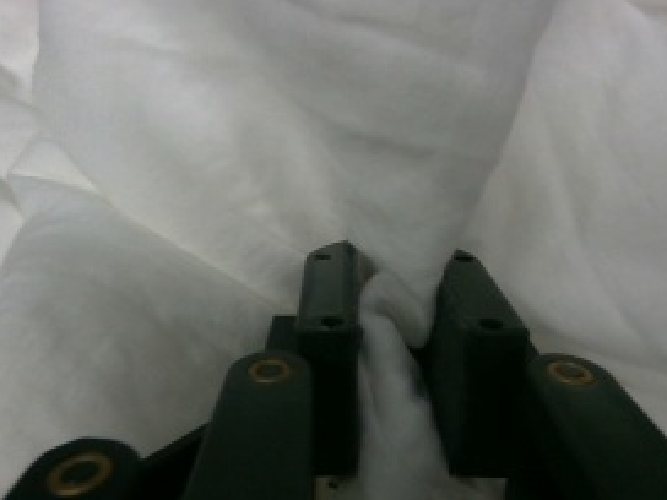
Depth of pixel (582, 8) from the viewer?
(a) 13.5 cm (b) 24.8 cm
a
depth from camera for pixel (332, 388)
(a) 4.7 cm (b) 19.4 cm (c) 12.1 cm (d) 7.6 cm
d
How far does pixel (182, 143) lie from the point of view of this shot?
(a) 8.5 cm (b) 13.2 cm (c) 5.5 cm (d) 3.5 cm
b
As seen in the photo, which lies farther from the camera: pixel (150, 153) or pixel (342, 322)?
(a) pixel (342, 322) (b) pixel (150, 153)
b
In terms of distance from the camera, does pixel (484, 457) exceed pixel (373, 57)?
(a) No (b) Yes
a
